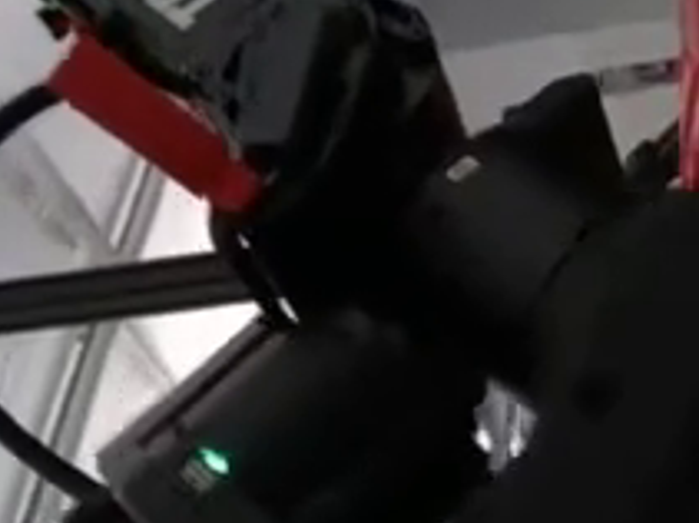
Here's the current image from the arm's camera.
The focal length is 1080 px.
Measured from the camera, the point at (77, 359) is 3.0m away.
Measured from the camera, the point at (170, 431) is 0.2m away.
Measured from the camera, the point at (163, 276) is 0.8m away.
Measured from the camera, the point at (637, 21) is 4.4m away.
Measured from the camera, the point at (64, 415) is 2.9m away.
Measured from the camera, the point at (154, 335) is 3.5m away.
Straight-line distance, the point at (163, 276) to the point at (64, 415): 2.2m.
